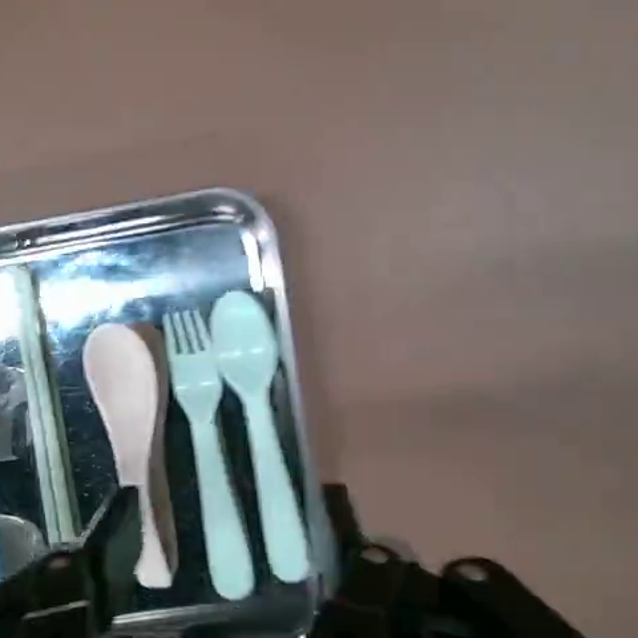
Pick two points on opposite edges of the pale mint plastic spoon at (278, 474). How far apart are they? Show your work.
Real size ≈ 15.7 cm
Endpoints: (231, 291), (305, 575)
Apparent size = √((305 − 231)² + (575 − 291)²) = 293 px
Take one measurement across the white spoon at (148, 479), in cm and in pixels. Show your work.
Real size ≈ 13.6 cm
Endpoints: (109, 324), (172, 574)
Apparent size = √((172 − 109)² + (574 − 324)²) = 258 px
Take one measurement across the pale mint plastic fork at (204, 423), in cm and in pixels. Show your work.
Real size ≈ 15.8 cm
Endpoints: (182, 313), (240, 598)
Apparent size = √((240 − 182)² + (598 − 313)²) = 291 px
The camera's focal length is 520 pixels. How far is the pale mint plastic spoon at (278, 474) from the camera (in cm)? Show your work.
Distance = focal length × real size ÷ apparent size = 520 × 15.7 ÷ 293 = 27.9 cm
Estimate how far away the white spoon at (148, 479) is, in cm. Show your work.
Distance = focal length × real size ÷ apparent size = 520 × 13.6 ÷ 258 = 27.4 cm
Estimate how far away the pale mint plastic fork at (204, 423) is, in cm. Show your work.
Distance = focal length × real size ÷ apparent size = 520 × 15.8 ÷ 291 = 28.2 cm
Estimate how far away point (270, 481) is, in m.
0.272
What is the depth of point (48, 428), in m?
0.283
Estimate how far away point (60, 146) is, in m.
0.277
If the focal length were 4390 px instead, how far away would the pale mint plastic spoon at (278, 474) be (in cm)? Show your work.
Distance = focal length × real size ÷ apparent size = 4390 × 15.7 ÷ 293 = 235.2 cm
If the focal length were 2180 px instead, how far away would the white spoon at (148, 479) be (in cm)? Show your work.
Distance = focal length × real size ÷ apparent size = 2180 × 13.6 ÷ 258 = 114.9 cm
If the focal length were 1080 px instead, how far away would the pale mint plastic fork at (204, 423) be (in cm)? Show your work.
Distance = focal length × real size ÷ apparent size = 1080 × 15.8 ÷ 291 = 58.6 cm
